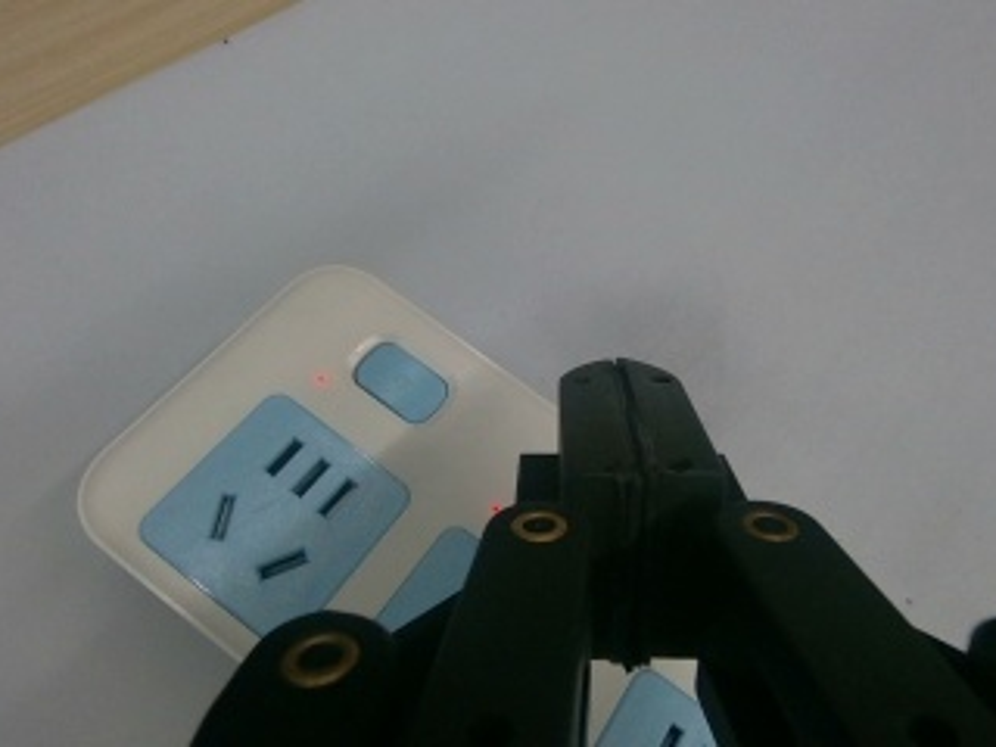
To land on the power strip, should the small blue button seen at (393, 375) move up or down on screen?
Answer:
down
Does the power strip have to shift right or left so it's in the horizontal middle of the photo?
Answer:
right
